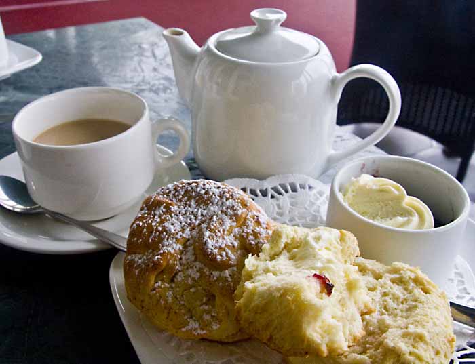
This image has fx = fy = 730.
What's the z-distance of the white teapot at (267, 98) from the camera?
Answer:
In camera coordinates, the white teapot at (267, 98) has a depth of 0.483 m.
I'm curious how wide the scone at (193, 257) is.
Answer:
To grasp the scone at (193, 257), the gripper must open about 0.087 m.
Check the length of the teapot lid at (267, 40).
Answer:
Along its longest axis, the teapot lid at (267, 40) measures 0.068 m.
